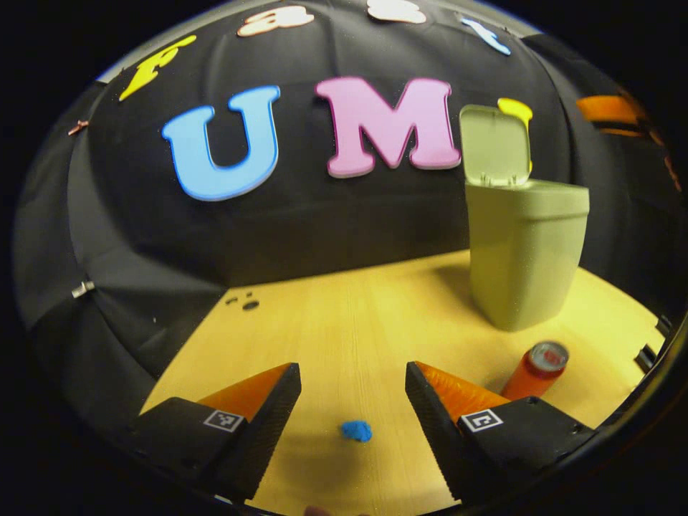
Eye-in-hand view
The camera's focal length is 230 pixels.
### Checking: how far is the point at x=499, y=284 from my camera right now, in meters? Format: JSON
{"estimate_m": 0.350}

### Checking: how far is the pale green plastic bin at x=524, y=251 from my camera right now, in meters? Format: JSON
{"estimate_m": 0.281}

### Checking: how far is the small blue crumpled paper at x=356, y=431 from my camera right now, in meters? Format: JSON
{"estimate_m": 0.210}

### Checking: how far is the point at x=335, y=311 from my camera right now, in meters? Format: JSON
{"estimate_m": 0.510}

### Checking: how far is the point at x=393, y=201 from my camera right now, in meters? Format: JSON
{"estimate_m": 0.562}

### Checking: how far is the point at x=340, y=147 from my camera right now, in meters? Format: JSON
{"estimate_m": 0.471}

